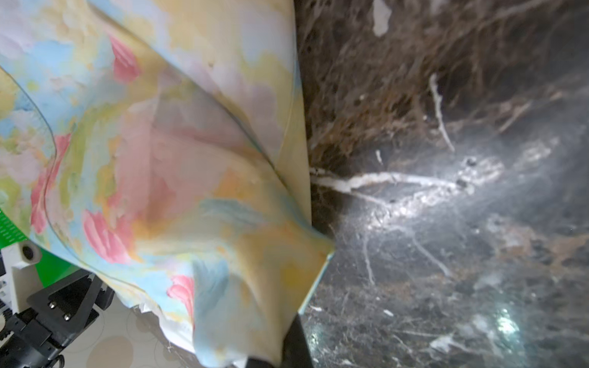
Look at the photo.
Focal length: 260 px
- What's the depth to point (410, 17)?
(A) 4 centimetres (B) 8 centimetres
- B
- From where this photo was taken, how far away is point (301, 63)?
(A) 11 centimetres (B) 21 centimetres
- A
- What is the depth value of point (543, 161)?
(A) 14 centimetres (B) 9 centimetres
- B
